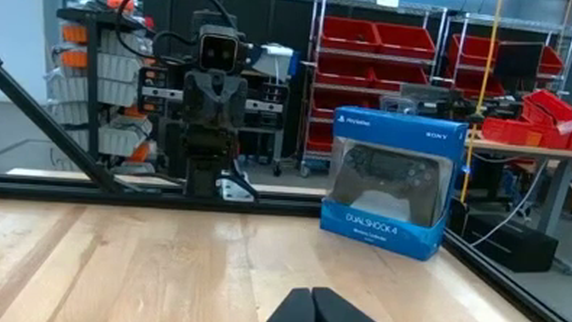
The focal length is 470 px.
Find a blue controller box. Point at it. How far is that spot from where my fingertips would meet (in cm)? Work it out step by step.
Where the fingertips would meet: at (306, 306), depth ≈ 10.9 cm
Blue controller box: at (397, 151), depth ≈ 62.3 cm
Forward = object depth - fingertip depth = 62.3 - 10.9 = 51.4 cm
Right of the fingertips ≈ 17.0 cm
Down from the fingertips ≈ -11.7 cm
Distance = sqrt(forward^2 + right^2 + down^2) = sqrt(51.4^2 + 17.0^2 + (-11.7)^2) = 55.4 cm
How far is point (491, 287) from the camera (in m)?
0.570
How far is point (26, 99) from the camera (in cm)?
67.0
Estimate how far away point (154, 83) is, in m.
0.560
